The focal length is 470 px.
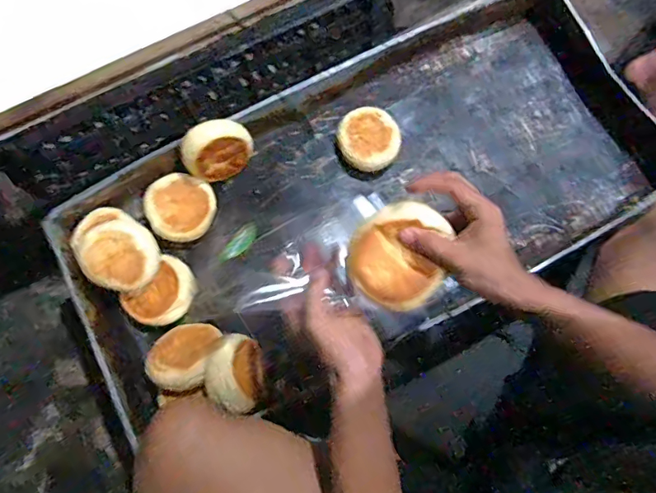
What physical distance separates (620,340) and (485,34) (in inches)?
21.74

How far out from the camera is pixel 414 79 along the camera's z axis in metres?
0.729

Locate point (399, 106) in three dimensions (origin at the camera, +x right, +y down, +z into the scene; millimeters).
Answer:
(112, -219, 723)

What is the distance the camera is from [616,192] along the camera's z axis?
2.247 ft

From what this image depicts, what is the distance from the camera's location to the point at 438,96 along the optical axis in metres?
0.732

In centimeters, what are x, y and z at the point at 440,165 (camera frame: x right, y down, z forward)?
(17.3, -12.5, 70.9)

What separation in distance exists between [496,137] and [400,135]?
161 millimetres

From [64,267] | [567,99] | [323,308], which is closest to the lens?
[323,308]

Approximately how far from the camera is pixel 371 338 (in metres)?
0.418

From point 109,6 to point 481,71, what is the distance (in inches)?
22.00

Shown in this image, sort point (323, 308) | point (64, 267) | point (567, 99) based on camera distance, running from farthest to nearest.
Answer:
point (567, 99), point (64, 267), point (323, 308)

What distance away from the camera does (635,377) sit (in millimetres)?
385

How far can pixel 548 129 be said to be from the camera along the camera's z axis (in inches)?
28.27

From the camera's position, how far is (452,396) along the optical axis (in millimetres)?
444

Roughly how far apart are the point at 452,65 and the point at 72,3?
1.826 ft

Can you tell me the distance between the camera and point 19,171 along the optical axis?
0.624m

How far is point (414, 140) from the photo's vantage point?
71.6cm

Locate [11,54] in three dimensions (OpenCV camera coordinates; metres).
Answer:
(-0.410, -0.249, 0.617)

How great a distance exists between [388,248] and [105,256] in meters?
0.402

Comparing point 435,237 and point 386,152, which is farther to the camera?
point 386,152

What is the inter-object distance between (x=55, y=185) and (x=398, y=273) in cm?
50.6

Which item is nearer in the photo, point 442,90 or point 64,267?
point 64,267
